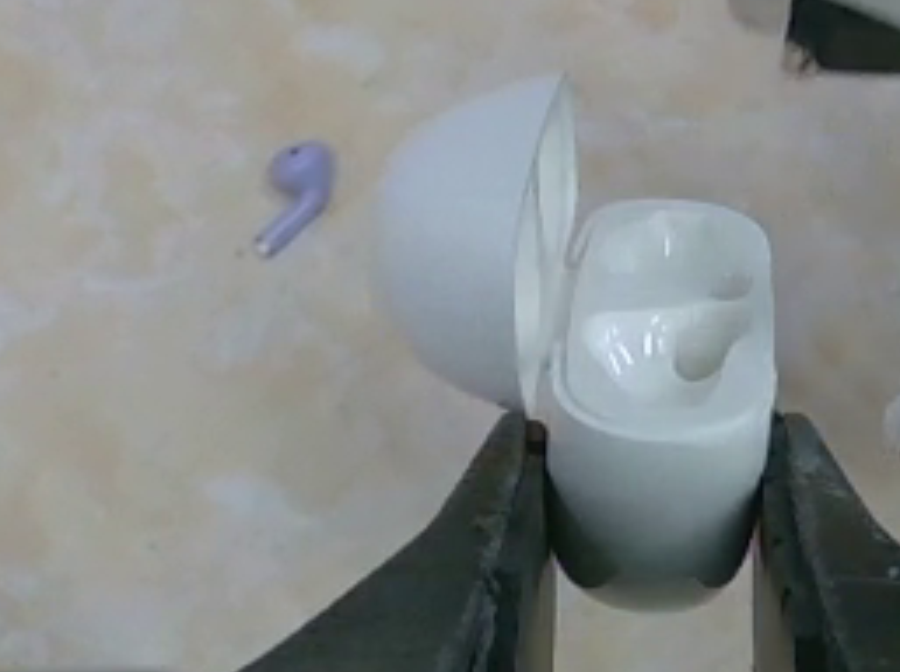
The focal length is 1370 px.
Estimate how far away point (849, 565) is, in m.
0.102
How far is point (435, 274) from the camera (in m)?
0.119
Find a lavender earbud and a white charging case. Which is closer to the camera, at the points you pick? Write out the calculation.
Lavender earbud: pixel (306, 166), depth ≈ 36.4 cm
White charging case: pixel (618, 327), depth ≈ 12.6 cm
Compare the depths: 12.6 < 36.4
Closer to the camera: white charging case
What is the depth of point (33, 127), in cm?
36.6
